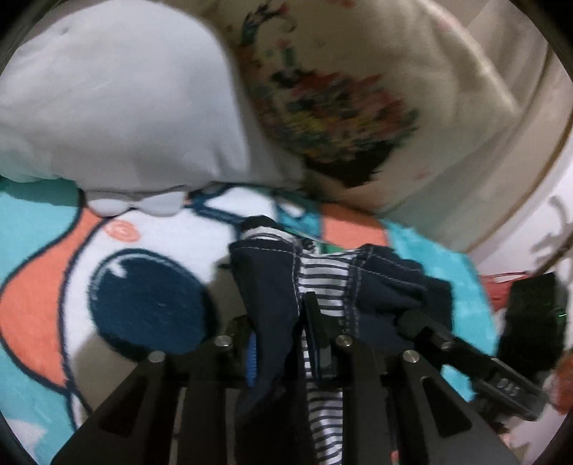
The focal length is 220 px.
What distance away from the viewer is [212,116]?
15.0 centimetres

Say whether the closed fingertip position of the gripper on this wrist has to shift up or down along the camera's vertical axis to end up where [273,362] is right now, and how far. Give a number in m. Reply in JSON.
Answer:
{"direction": "down", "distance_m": 0.025}

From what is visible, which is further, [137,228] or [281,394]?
[137,228]

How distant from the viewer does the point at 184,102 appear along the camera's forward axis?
0.125 meters

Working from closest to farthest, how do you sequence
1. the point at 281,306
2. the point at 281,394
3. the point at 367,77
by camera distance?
the point at 281,394 → the point at 281,306 → the point at 367,77

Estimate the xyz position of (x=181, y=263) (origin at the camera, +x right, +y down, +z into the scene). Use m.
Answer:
(-0.084, 0.019, 0.163)

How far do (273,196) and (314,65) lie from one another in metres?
0.157

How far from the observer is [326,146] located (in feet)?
0.685

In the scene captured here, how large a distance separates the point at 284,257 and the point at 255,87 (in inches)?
6.17

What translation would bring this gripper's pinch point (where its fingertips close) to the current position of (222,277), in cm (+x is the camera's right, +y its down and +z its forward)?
(-5.1, -0.4, 4.3)

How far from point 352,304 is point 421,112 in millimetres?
184

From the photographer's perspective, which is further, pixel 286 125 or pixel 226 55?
pixel 286 125

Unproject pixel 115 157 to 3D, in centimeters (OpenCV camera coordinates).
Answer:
(-12.8, -6.2, 12.1)

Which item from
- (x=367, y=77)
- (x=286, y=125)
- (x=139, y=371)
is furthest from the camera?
(x=286, y=125)

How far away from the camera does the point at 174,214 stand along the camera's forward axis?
7.32 inches

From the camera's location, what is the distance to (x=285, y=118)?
0.188 meters

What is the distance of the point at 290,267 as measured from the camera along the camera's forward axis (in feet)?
0.430

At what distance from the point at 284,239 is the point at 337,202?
196 millimetres

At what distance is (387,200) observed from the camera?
0.995 feet

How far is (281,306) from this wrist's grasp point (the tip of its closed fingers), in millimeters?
18

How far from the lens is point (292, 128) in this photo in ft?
0.648

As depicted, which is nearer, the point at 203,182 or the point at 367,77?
the point at 367,77

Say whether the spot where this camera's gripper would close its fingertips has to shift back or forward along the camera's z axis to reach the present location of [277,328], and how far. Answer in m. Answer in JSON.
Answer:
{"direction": "back", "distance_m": 0.025}

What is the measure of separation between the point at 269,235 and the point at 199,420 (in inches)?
4.65

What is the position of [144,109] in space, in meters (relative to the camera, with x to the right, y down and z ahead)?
(-0.096, -0.089, 0.108)

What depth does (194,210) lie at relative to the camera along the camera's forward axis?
200 mm

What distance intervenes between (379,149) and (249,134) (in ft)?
0.439
